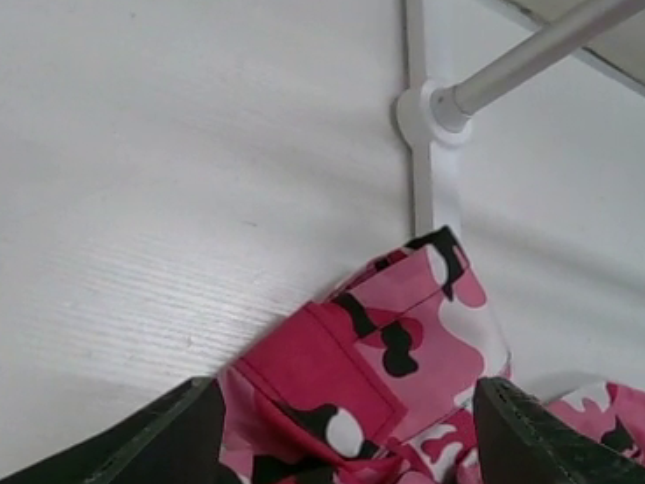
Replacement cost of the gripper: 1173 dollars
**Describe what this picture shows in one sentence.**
Camouflage-patterned fabric in pink, black and white lies on a pale surface between two dark gripper fingers, near a white rod and bar.

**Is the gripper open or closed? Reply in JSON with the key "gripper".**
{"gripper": "open"}

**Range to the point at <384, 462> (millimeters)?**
Around 384 mm

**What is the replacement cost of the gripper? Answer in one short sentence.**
The replacement cost of the gripper is 1173 dollars.

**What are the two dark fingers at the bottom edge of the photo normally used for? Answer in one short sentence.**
They are used for grasping and holding objects.

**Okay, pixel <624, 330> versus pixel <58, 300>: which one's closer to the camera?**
Pixel <58, 300>

